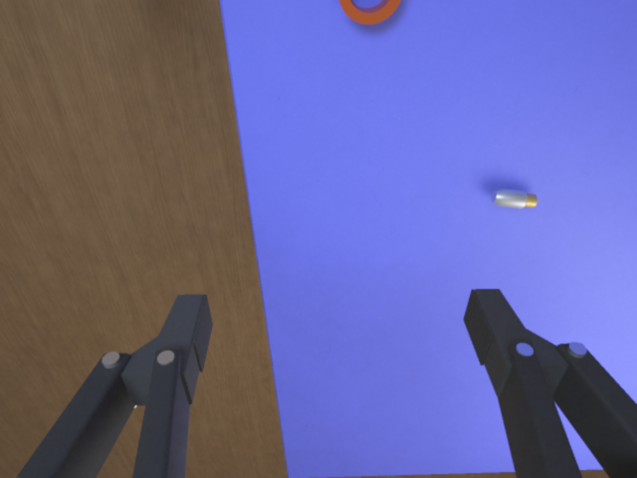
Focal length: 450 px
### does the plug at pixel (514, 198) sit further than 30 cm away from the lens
Yes

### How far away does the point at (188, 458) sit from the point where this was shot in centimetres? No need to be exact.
219 cm

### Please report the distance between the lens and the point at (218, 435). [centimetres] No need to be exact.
207 cm

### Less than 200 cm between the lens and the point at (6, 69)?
Yes

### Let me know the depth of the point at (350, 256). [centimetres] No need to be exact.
49 cm

